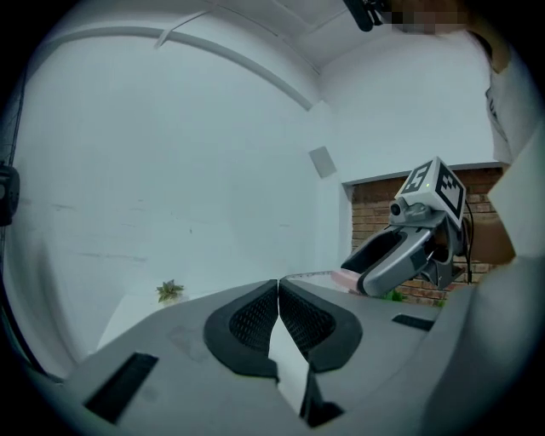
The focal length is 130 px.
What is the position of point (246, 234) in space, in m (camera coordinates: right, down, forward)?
(-0.128, 0.076, 0.562)

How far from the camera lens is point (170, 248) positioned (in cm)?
37.4

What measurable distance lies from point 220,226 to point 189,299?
0.31 meters

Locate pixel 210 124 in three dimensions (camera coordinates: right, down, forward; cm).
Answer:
(-28.2, -40.8, 45.7)

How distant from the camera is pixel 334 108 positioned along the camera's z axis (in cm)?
90.4

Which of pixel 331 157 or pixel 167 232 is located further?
pixel 331 157

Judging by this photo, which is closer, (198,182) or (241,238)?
(198,182)

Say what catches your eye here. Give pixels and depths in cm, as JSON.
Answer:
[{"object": "pink case", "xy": [347, 277], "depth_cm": 12.4}]

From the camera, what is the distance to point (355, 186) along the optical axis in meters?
0.91

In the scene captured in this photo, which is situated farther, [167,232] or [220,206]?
[220,206]

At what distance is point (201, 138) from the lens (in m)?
0.44

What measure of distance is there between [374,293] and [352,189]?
1.03 metres

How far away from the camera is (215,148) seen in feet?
1.57

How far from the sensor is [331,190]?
0.87 meters

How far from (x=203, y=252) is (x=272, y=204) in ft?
1.28

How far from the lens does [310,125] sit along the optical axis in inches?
34.82

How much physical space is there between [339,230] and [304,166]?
0.49 metres

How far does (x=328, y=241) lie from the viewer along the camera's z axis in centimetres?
85.2
